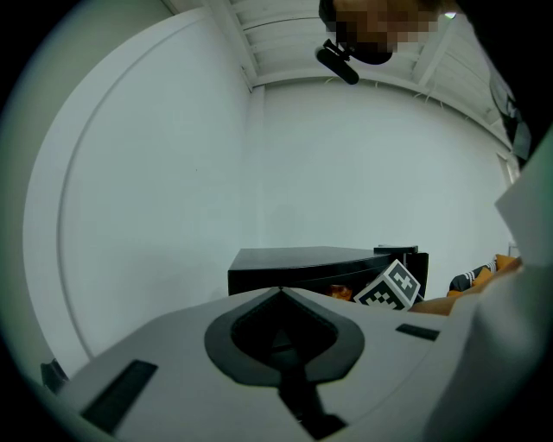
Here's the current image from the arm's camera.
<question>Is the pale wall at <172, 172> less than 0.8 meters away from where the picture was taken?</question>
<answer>yep</answer>
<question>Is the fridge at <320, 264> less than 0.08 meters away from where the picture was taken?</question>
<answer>nope</answer>
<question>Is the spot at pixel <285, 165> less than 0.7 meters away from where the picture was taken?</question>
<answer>nope</answer>
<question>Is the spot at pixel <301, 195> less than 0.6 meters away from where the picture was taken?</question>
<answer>nope</answer>
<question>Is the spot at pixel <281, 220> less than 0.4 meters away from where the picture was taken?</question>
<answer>nope</answer>
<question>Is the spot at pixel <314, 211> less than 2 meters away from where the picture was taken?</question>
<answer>yep</answer>
